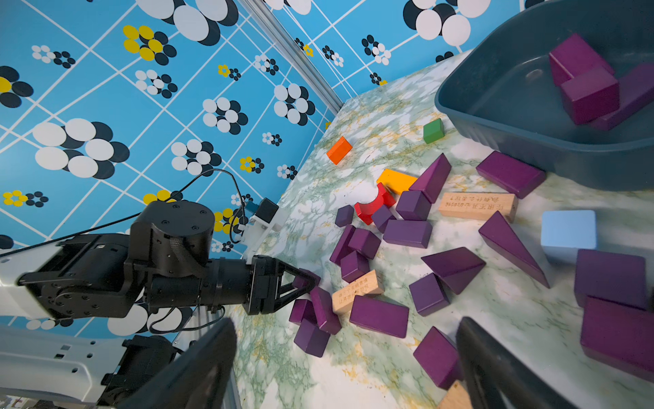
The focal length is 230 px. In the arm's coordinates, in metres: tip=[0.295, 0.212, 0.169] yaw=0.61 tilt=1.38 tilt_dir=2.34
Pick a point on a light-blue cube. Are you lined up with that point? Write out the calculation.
Light-blue cube: pixel (569, 232)
Going straight down, the gripper lands at: (456, 395)
Error right in the image ≈ 0.115 m
Error up in the image ≈ 0.076 m
Image right, in the arm's axes = (cos(yaw), sin(yaw)) = (cos(0.61), sin(0.61)) = (0.820, 0.573)
Image up, in the arm's axes = (-sin(yaw), cos(yaw)) = (-0.573, 0.820)
Move = error right × image right + error up × image up = 0.115 × (0.820, 0.573) + 0.076 × (-0.573, 0.820) = (0.051, 0.128) m
Goal = tip + move = (0.295, 0.212) + (0.051, 0.128) = (0.346, 0.340) m
Distance to move = √(0.051² + 0.128²) = 0.138 m
Lined up (within 0.02 m)? 0.138 ≥ 0.02, so no
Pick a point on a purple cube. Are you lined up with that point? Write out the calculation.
Purple cube: pixel (378, 316)
Going straight down, the gripper lands at: (456, 395)
Error right in the image ≈ -0.063 m
Error up in the image ≈ 0.074 m
Image right, in the arm's axes = (cos(yaw), sin(yaw)) = (cos(0.61), sin(0.61)) = (0.820, 0.573)
Image up, in the arm's axes = (-sin(yaw), cos(yaw)) = (-0.573, 0.820)
Move = error right × image right + error up × image up = -0.063 × (0.820, 0.573) + 0.074 × (-0.573, 0.820) = (-0.094, 0.025) m
Goal = tip + move = (0.295, 0.212) + (-0.094, 0.025) = (0.201, 0.237) m
Distance to move = √((-0.094)² + 0.025²) = 0.097 m
Lined up (within 0.02 m)? 0.097 ≥ 0.02, so no
